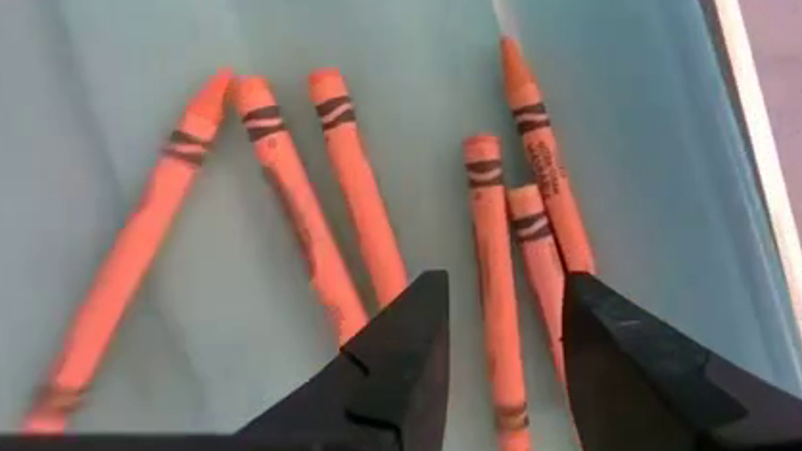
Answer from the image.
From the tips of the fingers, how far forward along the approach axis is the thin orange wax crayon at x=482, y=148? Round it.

5 cm more.

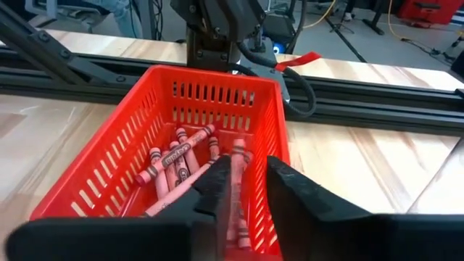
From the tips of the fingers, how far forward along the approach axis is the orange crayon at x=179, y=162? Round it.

6 cm more.

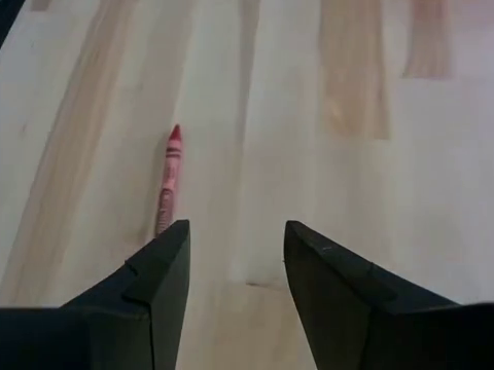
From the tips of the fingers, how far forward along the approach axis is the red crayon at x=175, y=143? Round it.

10 cm more.

